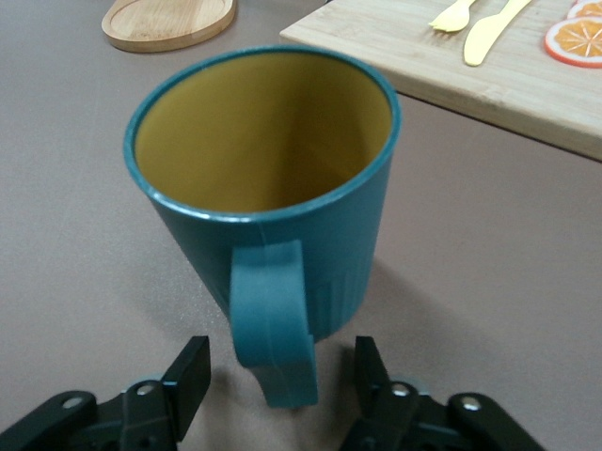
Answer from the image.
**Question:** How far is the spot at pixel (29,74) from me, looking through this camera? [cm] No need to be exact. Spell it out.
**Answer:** Thirty-four centimetres.

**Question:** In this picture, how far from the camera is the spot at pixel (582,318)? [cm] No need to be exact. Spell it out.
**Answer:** Sixteen centimetres.

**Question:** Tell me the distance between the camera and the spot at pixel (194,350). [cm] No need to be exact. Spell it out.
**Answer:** Fourteen centimetres.

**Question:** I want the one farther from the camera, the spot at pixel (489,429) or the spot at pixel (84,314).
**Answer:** The spot at pixel (84,314).

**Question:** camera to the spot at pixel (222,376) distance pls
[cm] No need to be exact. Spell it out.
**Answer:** Sixteen centimetres.

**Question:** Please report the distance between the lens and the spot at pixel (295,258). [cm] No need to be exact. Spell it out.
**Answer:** Nine centimetres.

